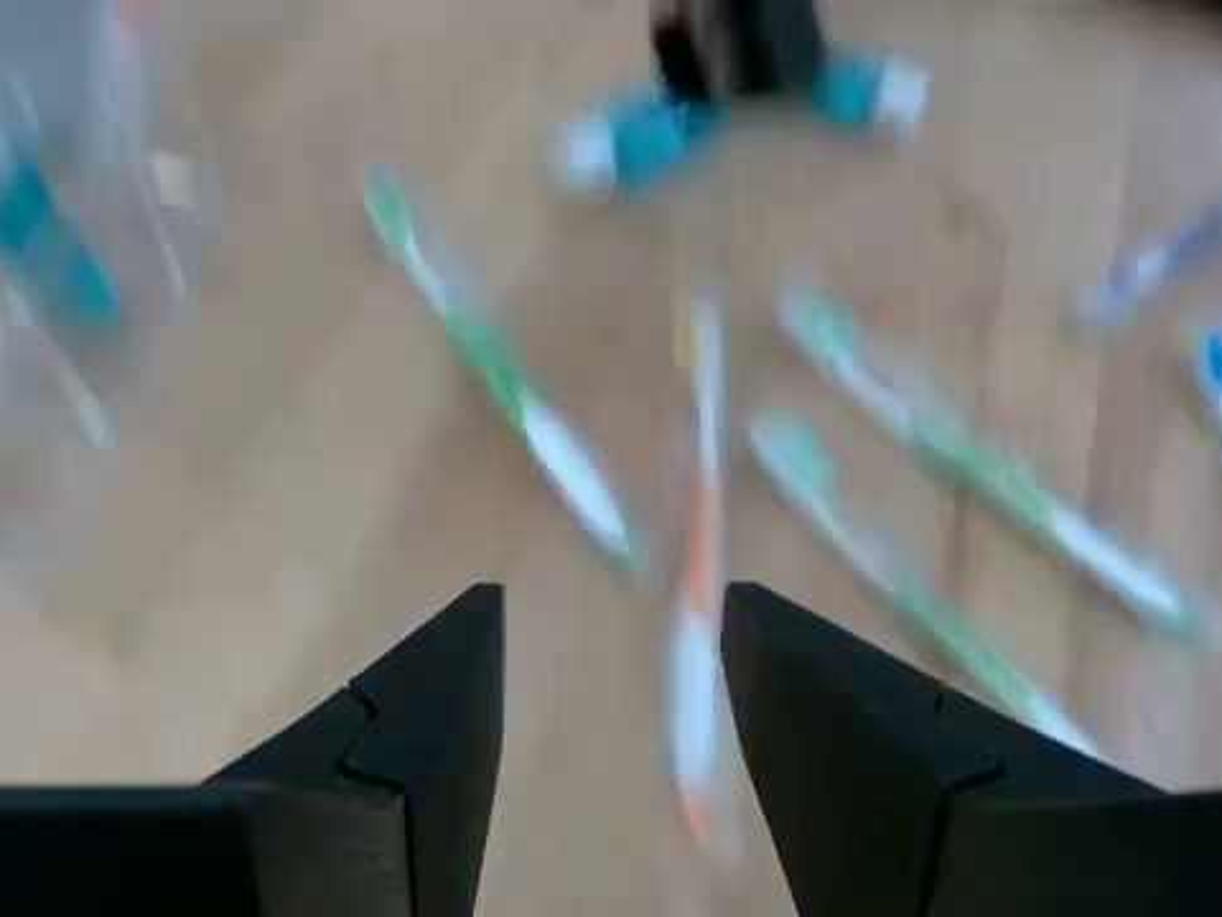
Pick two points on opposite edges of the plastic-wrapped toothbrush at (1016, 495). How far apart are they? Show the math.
True size ≈ 18.8 cm
Opposite edges: (784, 303), (1190, 639)
Apparent size = √((1190 − 784)² + (639 − 303)²) = 527 px
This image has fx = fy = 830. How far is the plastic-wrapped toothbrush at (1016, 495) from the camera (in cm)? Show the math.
Distance = focal length × true size / apparent size = 830 × 18.8 / 527 = 29.6 cm
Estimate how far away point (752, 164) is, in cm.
36.7
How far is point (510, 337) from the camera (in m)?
0.315
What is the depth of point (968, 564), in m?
0.293
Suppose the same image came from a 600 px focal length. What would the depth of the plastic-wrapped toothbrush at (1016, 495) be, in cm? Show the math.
Distance = focal length × true size / apparent size = 600 × 18.8 / 527 = 21.4 cm
